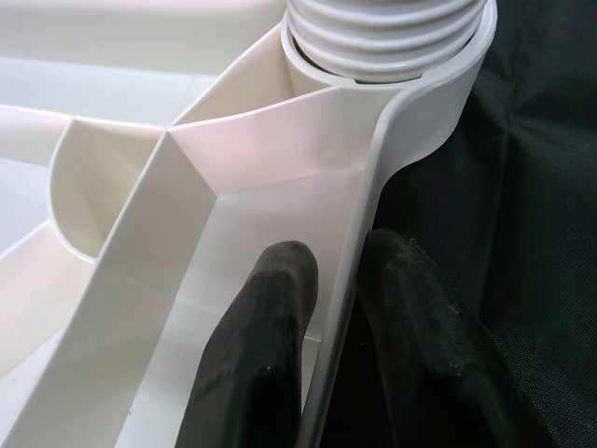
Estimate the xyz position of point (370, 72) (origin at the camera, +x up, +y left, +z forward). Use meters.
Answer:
(0.039, -0.017, 0.096)

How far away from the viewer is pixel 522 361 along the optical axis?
0.318ft

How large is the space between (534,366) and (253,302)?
0.255 ft

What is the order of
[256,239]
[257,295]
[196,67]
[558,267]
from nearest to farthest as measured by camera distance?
[257,295] < [558,267] < [256,239] < [196,67]

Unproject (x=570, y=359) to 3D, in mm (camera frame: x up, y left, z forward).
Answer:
(-35, -69, 96)

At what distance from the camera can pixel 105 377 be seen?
0.360ft

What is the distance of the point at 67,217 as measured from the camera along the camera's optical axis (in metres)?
0.120

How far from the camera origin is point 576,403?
0.091 metres

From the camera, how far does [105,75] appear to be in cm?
19.9

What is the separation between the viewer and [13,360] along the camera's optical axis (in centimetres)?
13.5

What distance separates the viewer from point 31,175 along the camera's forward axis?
17.5cm

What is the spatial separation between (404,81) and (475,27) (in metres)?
0.021

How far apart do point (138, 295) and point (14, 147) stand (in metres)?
0.113

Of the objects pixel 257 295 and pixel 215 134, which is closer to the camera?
pixel 257 295

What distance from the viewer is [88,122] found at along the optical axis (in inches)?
5.32

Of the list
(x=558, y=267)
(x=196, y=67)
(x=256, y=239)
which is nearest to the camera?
(x=558, y=267)

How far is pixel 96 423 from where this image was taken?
0.354 ft

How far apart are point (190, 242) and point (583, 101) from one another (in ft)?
0.500

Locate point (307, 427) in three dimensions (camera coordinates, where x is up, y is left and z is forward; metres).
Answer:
(-0.037, -0.001, 0.068)

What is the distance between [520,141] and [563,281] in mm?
52

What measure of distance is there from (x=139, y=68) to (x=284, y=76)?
10.3 centimetres

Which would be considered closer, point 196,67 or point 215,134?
point 215,134
